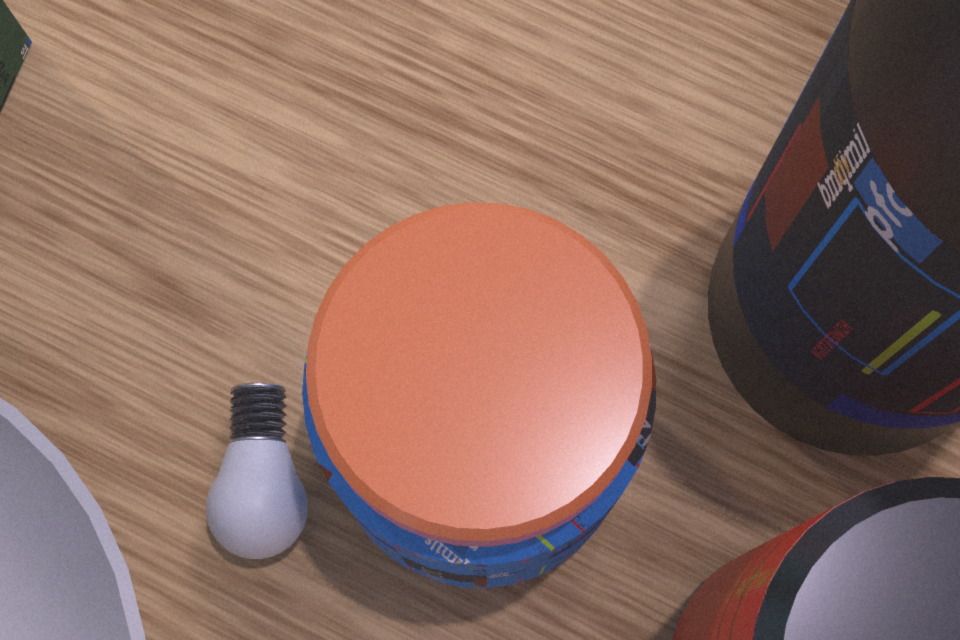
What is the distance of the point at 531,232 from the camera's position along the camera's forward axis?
0.925 feet

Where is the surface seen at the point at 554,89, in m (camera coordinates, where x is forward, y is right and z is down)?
(0.391, 0.020, -0.061)

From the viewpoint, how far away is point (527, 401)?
0.899ft

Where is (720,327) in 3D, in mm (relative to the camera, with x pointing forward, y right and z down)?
(362, 59, 2)

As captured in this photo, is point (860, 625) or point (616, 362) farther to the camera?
point (616, 362)

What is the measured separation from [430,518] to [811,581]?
0.070 m

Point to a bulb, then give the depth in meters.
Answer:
[257, 478], 0.343 meters

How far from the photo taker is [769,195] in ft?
0.968

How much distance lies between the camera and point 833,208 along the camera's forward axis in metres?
0.253

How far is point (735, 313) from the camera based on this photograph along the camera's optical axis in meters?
0.342

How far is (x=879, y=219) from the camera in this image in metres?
0.236

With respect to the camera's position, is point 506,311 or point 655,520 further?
point 655,520

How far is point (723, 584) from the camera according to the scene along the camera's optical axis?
0.306m

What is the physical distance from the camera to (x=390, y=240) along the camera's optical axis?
11.09 inches

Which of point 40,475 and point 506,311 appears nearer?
point 506,311

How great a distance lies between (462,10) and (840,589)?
212mm

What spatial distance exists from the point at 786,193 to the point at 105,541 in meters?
0.160

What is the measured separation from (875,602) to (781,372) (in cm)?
9.8
